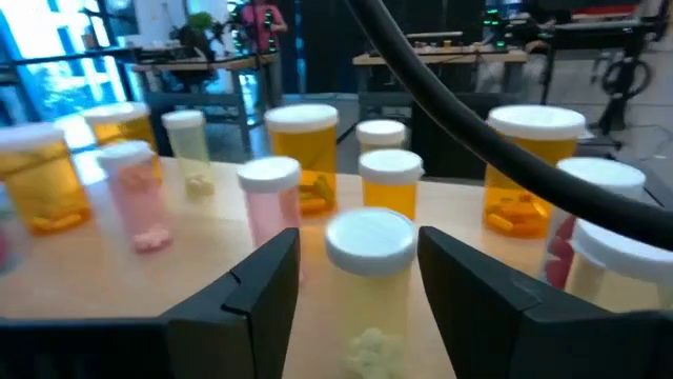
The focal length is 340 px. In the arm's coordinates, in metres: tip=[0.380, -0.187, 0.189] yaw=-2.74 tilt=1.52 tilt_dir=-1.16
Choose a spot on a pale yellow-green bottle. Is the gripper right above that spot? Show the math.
Pale yellow-green bottle: pixel (367, 253)
Going straight down, the gripper lands at: (366, 246)
Gap right in the picture ≈ -0.001 m
Gap up in the picture ≈ -0.009 m
Picture right, in the arm's axes = (cos(yaw), sin(yaw)) = (cos(-2.74), sin(-2.74)) = (-0.920, -0.391)
Picture up, in the arm's axes = (-sin(yaw), cos(yaw)) = (0.391, -0.920)
Move = gap right * picture right + gap up * picture up = -0.001 * (-0.920, -0.391) + (-0.009) * (0.391, -0.920) = (-0.003, 0.009) m
Target = tip + move = (0.380, -0.187) + (-0.003, 0.009) = (0.377, -0.178) m
Distance to move = sqrt((-0.003)^2 + 0.009^2) = 0.009 m
Lined up (within 0.02 m)? 0.009 < 0.02, so yes
